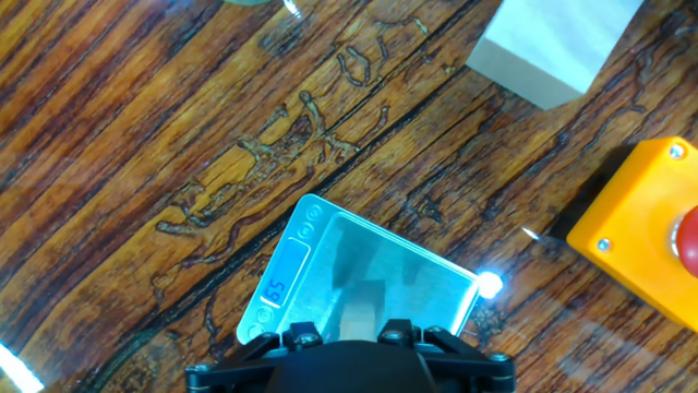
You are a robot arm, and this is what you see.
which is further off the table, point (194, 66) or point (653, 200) point (653, 200)
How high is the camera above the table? 31.1 cm
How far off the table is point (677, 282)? 6.3 cm
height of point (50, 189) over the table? 0.0 cm
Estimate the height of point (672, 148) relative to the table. 6.0 cm
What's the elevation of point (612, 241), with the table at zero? 6.2 cm
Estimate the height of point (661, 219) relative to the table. 6.4 cm
